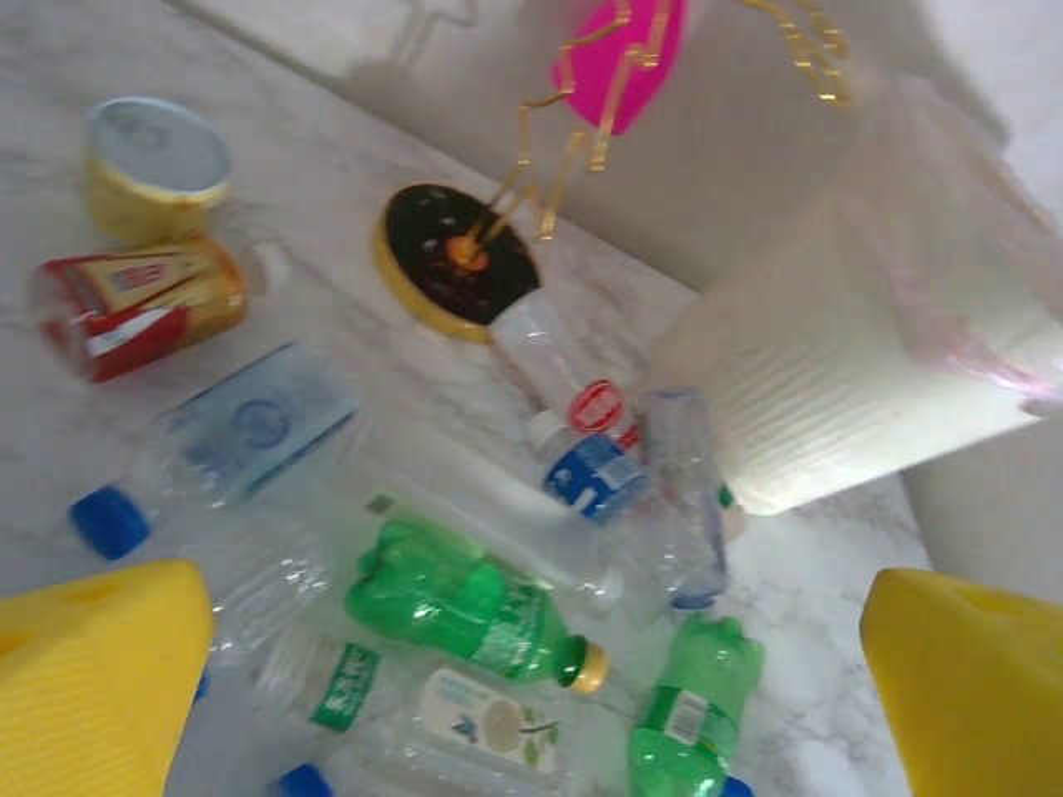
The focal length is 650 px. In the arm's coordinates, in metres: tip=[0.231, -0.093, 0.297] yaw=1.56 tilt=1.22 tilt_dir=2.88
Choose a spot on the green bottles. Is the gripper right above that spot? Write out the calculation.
Green bottles: at (474, 606)
Spot straight below the gripper: (176, 764)
Offset right in the image: about 0.117 m
Offset up in the image: about 0.080 m
Image right, in the arm's axes = (cos(yaw), sin(yaw)) = (cos(1.56), sin(1.56)) = (0.011, 1.000)
Image up, in the arm's axes = (-sin(yaw), cos(yaw)) = (-1.000, 0.011)
Move = offset right * image right + offset up * image up = 0.117 * (0.011, 1.000) + 0.080 * (-1.000, 0.011) = (-0.079, 0.118) m
Target = tip + move = (0.231, -0.093) + (-0.079, 0.118) = (0.152, 0.025) m
Distance to move = sqrt((-0.079)^2 + 0.118^2) = 0.142 m
Lined up (within 0.02 m)? 0.142 >= 0.02, so no
